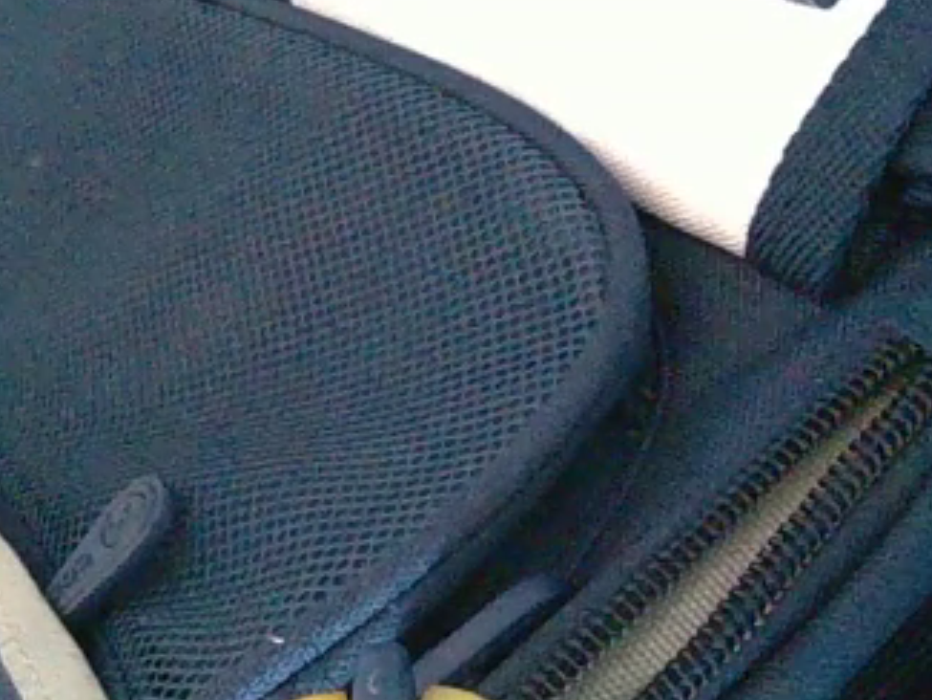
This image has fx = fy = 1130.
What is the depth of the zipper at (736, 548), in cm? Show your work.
Physical size ≈ 1.2 cm
Endpoints: (706, 516), (785, 600)
Size in the image = √((785 - 706)² + (600 - 516)²) = 115 px
Distance from the camera = focal length × physical size / size in the image = 1130 × 1.2 / 115 = 11.8 cm
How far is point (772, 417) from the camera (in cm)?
12.9
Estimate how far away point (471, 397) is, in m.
0.14
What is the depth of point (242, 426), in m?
0.16
